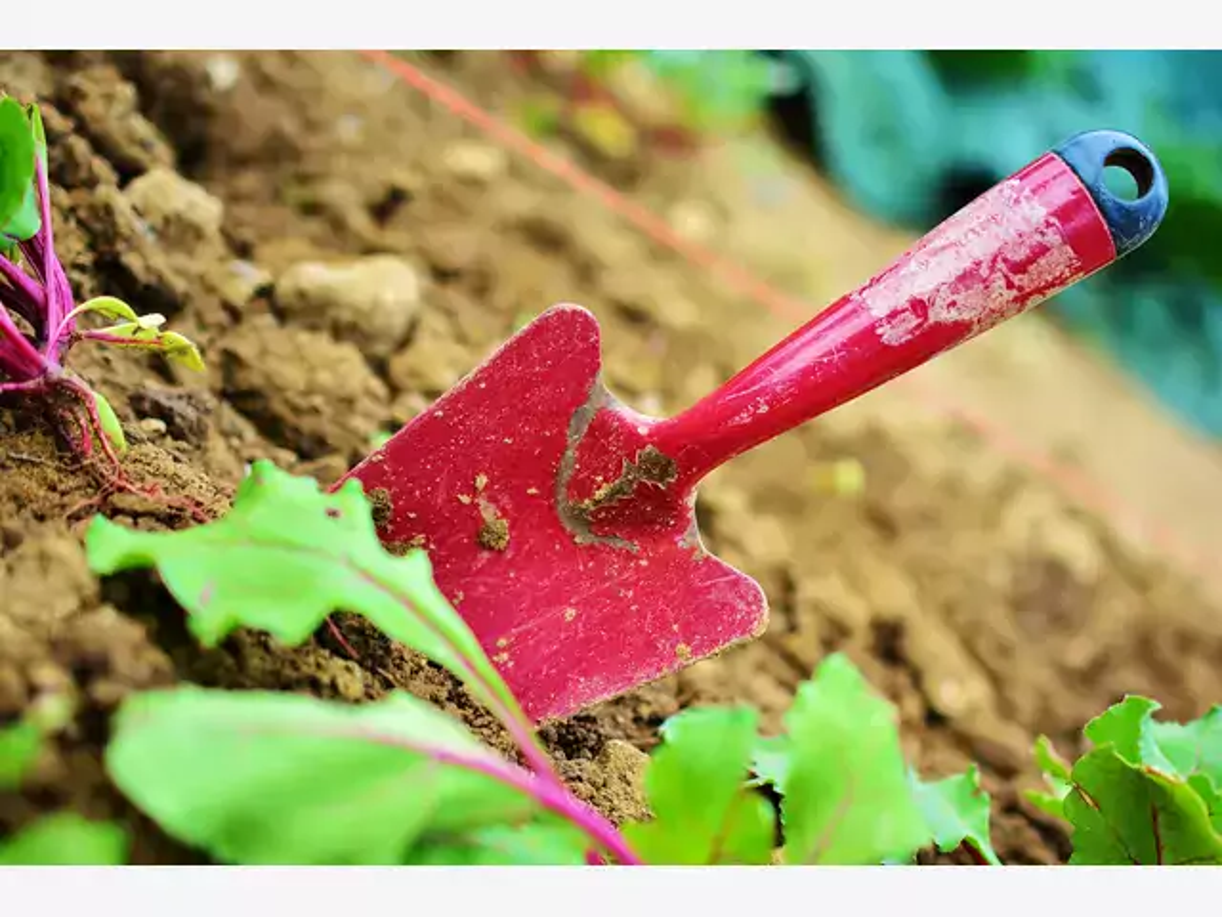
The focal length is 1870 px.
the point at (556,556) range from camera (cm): 49.7
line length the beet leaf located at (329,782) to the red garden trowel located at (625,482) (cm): 16.7
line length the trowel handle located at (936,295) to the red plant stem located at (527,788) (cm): 17.3
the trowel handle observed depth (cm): 47.1
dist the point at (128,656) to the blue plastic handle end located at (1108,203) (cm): 25.7
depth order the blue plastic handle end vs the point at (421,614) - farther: blue plastic handle end
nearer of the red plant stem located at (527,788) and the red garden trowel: red plant stem
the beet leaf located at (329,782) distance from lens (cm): 35.5
